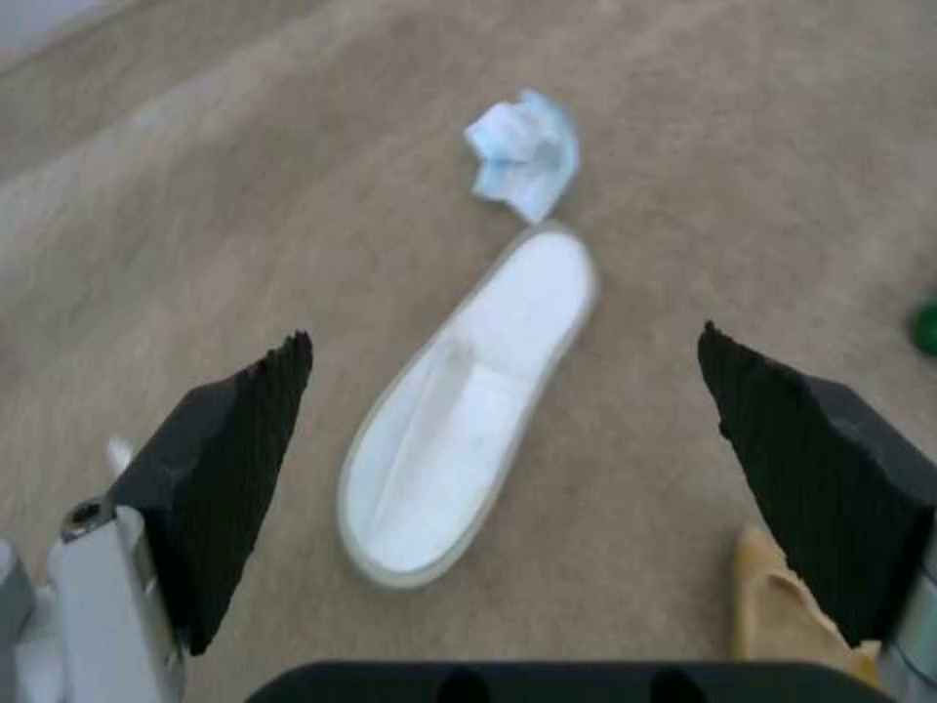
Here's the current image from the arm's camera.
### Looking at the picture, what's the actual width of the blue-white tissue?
114 millimeters

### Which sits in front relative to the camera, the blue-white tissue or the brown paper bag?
The brown paper bag

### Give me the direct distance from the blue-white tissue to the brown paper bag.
373 millimeters

